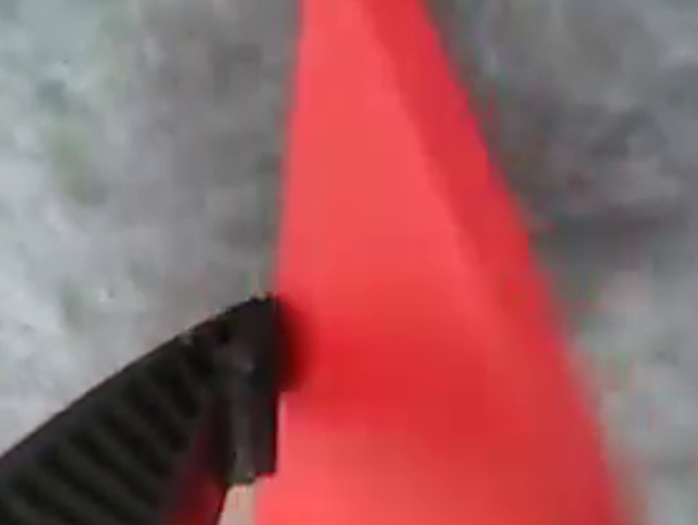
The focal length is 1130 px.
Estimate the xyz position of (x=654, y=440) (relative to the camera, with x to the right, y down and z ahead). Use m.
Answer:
(0.035, 0.020, 0.131)

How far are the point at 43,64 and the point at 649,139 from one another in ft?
0.208

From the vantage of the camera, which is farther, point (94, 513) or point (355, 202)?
point (355, 202)

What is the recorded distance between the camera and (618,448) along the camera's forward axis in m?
0.132

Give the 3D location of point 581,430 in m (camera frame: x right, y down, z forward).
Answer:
(0.026, 0.019, 0.128)

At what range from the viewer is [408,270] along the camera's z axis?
12.1cm

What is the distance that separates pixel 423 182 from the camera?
0.382 ft

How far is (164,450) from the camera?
0.342 feet

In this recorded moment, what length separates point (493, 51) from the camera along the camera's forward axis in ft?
0.371

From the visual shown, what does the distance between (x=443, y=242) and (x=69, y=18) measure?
45mm

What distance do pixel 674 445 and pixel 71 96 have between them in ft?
0.254

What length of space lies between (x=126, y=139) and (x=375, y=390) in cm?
3.9

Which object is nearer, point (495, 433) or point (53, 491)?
point (53, 491)

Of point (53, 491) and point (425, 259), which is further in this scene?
point (425, 259)

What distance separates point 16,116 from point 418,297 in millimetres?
47

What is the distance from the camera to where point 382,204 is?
0.119 metres

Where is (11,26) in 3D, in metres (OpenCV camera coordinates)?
(-0.035, -0.025, 0.116)

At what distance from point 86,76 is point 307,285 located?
3.3 cm

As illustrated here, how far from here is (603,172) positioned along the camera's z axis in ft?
0.386

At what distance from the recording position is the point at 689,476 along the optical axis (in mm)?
133

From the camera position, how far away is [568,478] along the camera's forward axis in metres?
0.127
